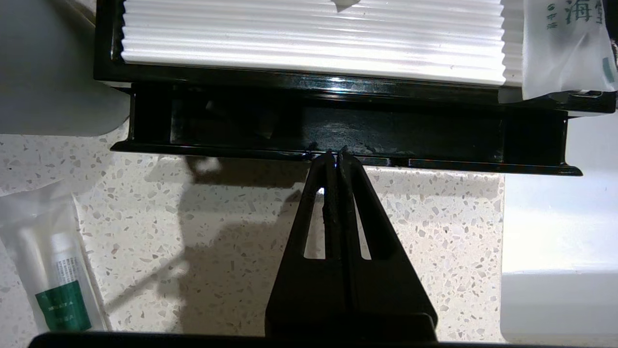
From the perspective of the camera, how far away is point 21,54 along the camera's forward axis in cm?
9.8

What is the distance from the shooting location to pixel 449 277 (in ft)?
0.660

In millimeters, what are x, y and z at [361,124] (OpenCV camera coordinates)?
(30, -30, 179)

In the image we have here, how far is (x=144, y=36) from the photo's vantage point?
12.4cm

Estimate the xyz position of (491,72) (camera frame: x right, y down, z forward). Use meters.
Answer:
(0.076, -0.044, 0.131)

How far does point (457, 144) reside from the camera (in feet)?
0.598

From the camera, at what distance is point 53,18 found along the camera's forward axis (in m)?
0.106

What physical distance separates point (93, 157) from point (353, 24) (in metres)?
0.166

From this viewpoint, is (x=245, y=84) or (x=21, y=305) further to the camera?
(x=21, y=305)

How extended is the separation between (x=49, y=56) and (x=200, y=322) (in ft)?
0.514

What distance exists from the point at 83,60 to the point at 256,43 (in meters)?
0.071

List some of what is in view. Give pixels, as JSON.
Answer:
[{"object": "green band", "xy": [65, 308]}]

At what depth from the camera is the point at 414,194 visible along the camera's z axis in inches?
7.84

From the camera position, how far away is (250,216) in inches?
7.58

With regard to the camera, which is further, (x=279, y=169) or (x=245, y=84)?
(x=279, y=169)

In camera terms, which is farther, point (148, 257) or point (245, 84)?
point (148, 257)

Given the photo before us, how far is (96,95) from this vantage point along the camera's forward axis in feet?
0.478

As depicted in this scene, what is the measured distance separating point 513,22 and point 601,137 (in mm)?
343
